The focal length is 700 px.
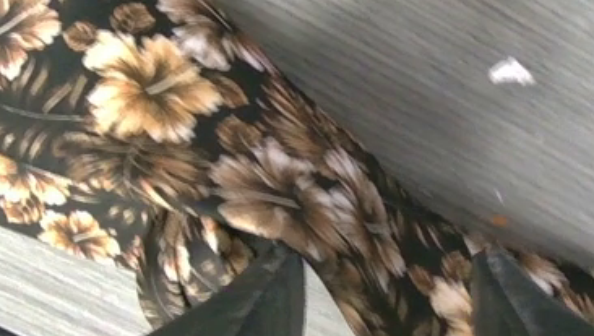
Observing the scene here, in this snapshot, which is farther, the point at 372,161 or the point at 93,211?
the point at 93,211

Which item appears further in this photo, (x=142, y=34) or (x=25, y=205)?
(x=25, y=205)

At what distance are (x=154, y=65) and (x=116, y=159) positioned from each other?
23mm

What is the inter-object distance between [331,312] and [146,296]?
0.221 ft

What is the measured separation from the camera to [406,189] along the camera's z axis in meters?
0.19

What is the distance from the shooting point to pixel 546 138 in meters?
0.17

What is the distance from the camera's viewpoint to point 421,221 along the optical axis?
18.6 cm

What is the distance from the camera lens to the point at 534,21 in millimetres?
157

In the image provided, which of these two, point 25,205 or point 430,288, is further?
point 25,205

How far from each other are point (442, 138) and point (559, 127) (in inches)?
1.19

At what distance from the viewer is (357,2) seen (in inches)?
6.56

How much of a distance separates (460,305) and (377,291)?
27 mm

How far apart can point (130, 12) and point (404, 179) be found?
0.08 m

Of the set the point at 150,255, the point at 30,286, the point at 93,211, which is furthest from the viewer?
the point at 30,286

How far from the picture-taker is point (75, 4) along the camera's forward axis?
0.550 ft

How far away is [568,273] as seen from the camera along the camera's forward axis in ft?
0.63

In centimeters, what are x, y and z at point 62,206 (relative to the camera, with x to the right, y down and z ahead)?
(-6.9, 1.2, 22.4)

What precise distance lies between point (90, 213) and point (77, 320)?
0.06 metres

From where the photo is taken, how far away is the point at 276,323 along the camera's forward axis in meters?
0.11

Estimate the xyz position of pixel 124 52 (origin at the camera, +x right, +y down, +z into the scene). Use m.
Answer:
(-0.038, -0.026, 0.164)

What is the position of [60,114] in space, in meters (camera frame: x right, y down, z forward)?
(-0.052, -0.012, 0.168)

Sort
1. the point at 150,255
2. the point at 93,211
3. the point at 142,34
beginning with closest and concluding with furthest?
1. the point at 142,34
2. the point at 150,255
3. the point at 93,211

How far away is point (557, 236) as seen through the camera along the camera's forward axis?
19.0cm
